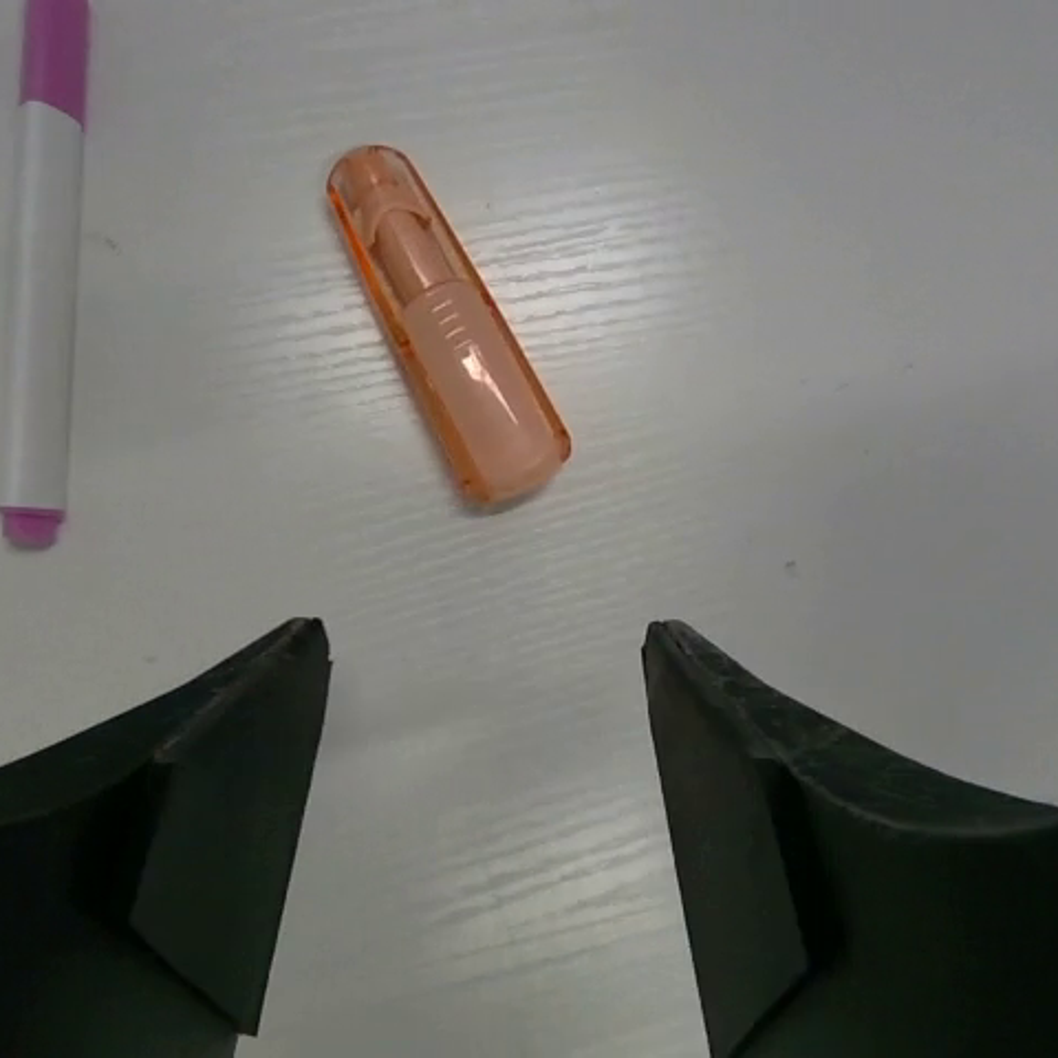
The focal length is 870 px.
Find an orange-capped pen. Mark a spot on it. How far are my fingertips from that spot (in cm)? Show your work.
Where the fingertips would meet: pixel (479, 635), depth ≈ 14.9 cm
Orange-capped pen: pixel (486, 402), depth ≈ 18.7 cm
Forward = object depth − fingertip depth = 18.7 − 14.9 = 3.8 cm
Right of the fingertips ≈ 0.0 cm
Down from the fingertips ≈ -4.6 cm
Straight-line distance = √(forward² + right² + down²) = √(3.8² + 0.0² + (-4.6)²) = 6.0 cm
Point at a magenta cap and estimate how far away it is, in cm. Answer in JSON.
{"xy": [54, 49], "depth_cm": 18.3}
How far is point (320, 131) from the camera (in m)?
0.197
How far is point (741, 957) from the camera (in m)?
0.091
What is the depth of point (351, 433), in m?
0.196
